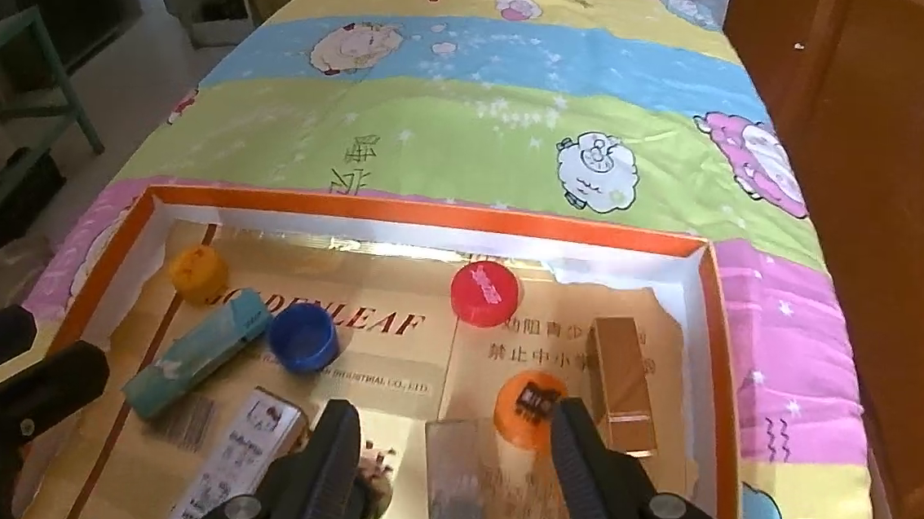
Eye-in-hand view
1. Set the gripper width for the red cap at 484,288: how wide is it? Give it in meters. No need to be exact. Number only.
0.03
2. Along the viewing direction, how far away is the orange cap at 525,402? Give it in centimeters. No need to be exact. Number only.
19
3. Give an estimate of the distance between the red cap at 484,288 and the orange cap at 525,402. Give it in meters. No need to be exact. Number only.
0.06
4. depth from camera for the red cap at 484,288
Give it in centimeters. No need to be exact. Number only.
22
